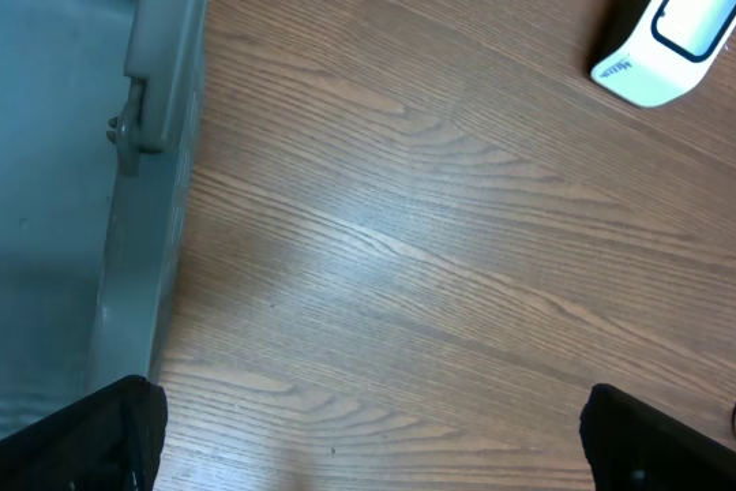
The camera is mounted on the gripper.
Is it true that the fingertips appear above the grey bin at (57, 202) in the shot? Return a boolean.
False
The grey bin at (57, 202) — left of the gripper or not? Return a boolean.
True
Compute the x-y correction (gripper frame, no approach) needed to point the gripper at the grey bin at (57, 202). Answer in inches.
left by 10.0 and down by 2.1
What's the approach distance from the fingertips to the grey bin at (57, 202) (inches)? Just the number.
10.4
